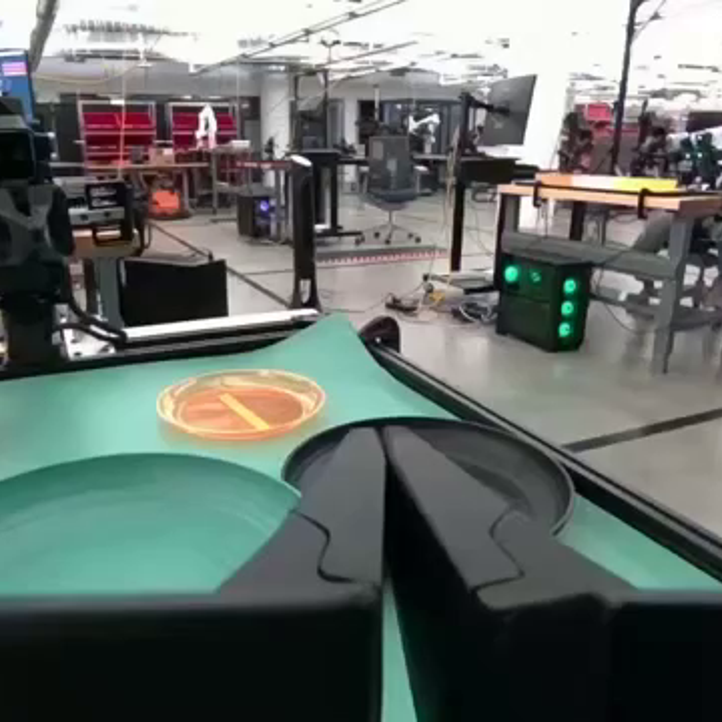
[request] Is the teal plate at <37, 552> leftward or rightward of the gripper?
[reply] The teal plate at <37, 552>? left.
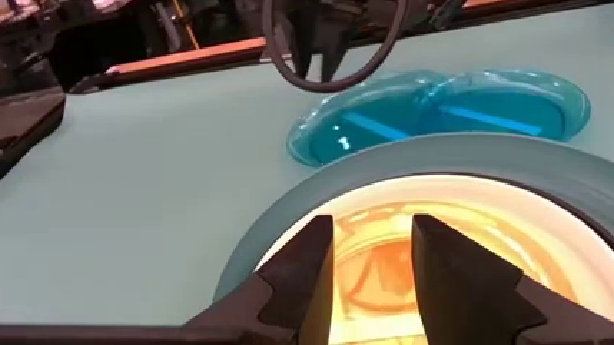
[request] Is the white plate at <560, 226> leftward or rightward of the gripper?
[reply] The white plate at <560, 226>? right.
